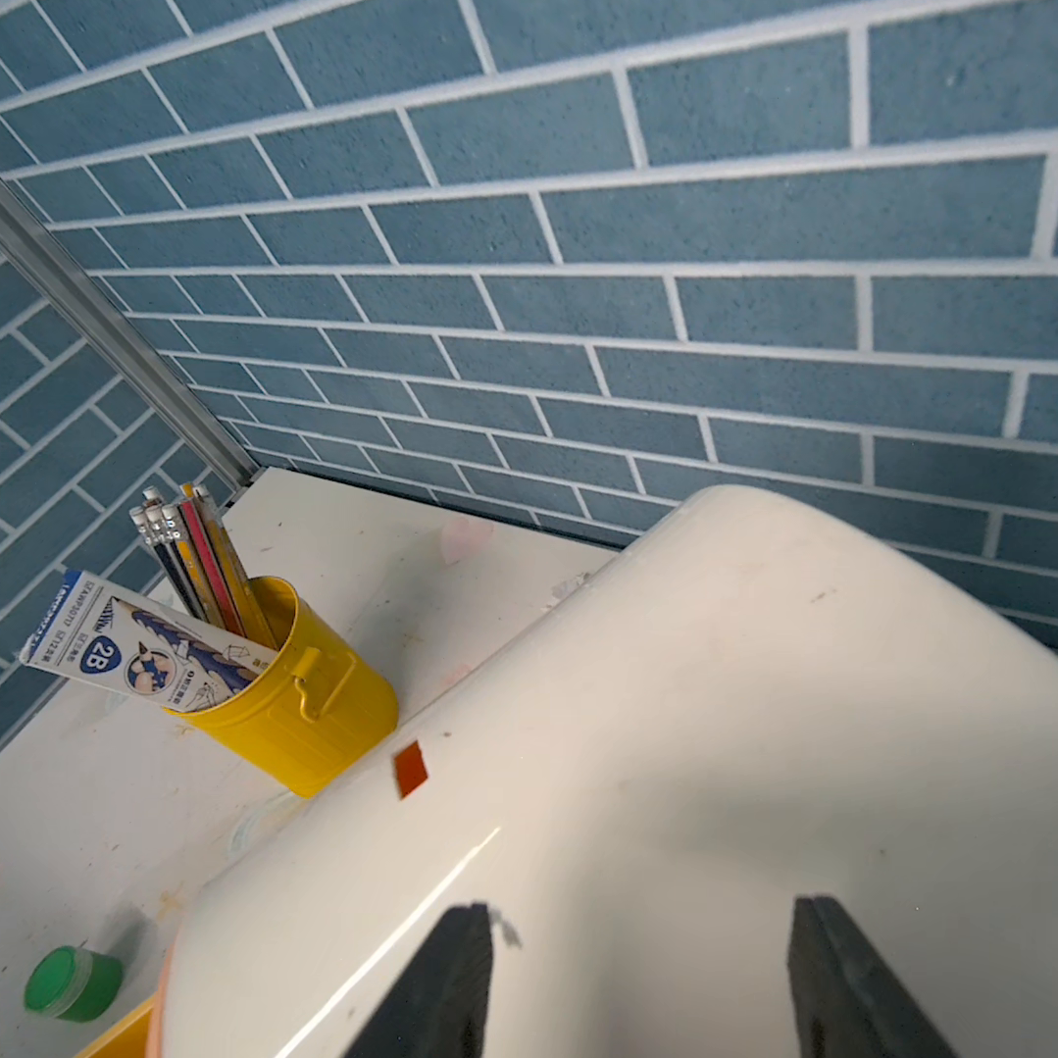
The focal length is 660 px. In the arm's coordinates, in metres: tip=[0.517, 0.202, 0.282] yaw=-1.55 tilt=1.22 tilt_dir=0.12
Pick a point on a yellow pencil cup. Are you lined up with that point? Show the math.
Yellow pencil cup: at (315, 710)
Spot straight below the gripper: (637, 939)
Gap right in the picture ≈ -0.248 m
Gap up in the picture ≈ 0.178 m
Picture right, in the arm's axes = (cos(yaw), sin(yaw)) = (cos(-1.55), sin(-1.55)) = (0.021, -1.000)
Picture up, in the arm's axes = (-sin(yaw), cos(yaw)) = (1.000, 0.021)
Move = gap right × picture right + gap up × picture up = -0.248 × (0.021, -1.000) + 0.178 × (1.000, 0.021) = (0.173, 0.252) m
Target = tip + move = (0.517, 0.202) + (0.173, 0.252) = (0.690, 0.454) m
Distance to move = √(0.173² + 0.252²) = 0.306 m
Lined up (within 0.02 m)? 0.306 ≥ 0.02, so no
